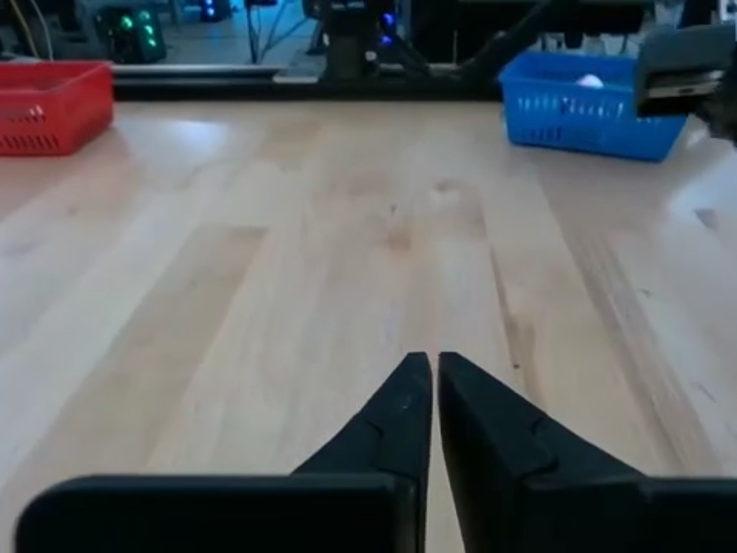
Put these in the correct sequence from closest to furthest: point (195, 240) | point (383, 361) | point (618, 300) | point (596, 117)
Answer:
point (383, 361) → point (618, 300) → point (195, 240) → point (596, 117)

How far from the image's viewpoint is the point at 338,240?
312 mm

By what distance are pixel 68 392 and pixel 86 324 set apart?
4.8 cm

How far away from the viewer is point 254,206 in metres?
0.354

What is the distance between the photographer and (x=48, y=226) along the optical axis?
0.339 m

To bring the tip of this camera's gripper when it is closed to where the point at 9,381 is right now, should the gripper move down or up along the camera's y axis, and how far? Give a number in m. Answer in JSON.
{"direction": "down", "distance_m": 0.026}

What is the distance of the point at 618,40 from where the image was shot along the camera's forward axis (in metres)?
0.802

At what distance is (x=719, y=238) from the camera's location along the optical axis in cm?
30.1

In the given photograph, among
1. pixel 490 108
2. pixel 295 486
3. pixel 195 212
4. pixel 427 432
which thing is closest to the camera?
pixel 295 486

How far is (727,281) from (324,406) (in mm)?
228

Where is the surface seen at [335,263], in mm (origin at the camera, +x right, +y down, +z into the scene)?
(-19, -7, 291)

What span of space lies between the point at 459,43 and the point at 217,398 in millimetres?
792

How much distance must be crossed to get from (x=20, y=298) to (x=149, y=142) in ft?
0.789

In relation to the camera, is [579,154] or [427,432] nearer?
[427,432]

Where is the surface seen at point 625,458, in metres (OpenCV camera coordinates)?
(0.094, 0.067, 0.177)

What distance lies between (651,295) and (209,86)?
0.506 metres

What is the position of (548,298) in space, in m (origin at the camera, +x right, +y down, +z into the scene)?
(0.094, 0.012, 0.257)

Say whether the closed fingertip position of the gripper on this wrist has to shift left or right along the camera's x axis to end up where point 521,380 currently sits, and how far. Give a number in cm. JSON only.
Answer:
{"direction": "right", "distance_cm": 5.2}

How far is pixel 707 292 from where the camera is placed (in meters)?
0.257

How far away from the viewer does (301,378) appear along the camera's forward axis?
21.7 centimetres

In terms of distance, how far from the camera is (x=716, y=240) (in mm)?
299

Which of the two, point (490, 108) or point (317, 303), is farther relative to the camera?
point (490, 108)

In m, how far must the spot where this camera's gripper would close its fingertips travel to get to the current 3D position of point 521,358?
0.127

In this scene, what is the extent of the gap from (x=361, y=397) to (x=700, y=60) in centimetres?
19.7

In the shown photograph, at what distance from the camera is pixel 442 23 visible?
78.7 cm

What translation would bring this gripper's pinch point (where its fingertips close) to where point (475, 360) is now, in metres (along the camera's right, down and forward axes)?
(0.035, 0.017, 0.113)
